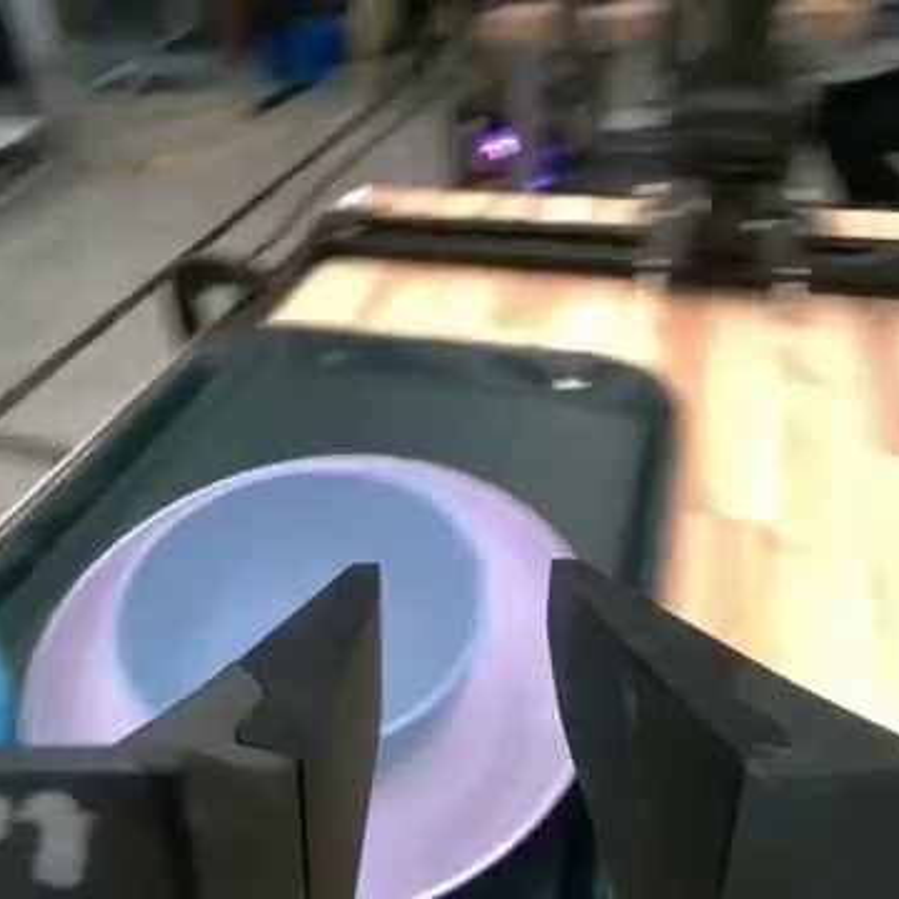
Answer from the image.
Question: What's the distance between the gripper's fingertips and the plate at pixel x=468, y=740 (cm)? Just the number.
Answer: 25.2

